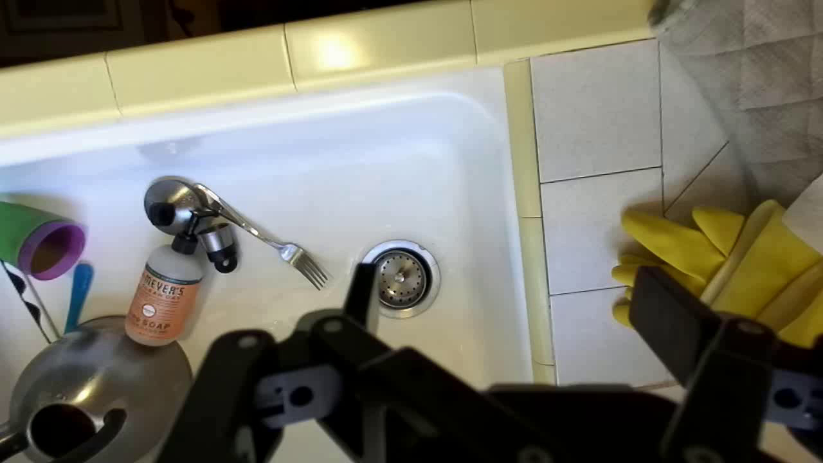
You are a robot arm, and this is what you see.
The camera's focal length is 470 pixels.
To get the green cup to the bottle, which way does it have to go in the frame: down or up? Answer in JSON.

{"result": "down"}

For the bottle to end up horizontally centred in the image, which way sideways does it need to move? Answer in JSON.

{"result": "right"}

